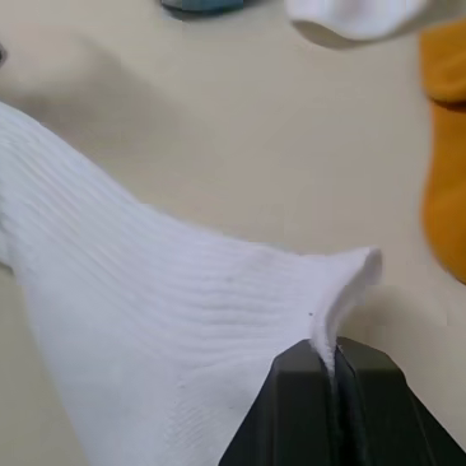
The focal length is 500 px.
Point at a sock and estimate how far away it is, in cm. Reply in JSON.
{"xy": [355, 19], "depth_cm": 22.6}
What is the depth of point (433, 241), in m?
0.15
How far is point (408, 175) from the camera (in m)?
0.17
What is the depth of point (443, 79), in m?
0.18
